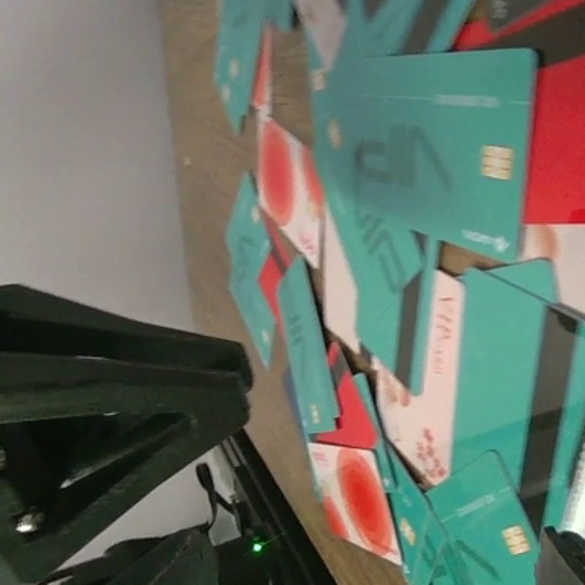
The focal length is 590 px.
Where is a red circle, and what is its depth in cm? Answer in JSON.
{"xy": [365, 502], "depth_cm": 28.7}
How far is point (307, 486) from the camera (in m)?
0.386
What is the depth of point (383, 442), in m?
0.259
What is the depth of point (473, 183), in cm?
17.1
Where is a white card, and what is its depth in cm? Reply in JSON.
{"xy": [417, 420], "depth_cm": 23.3}
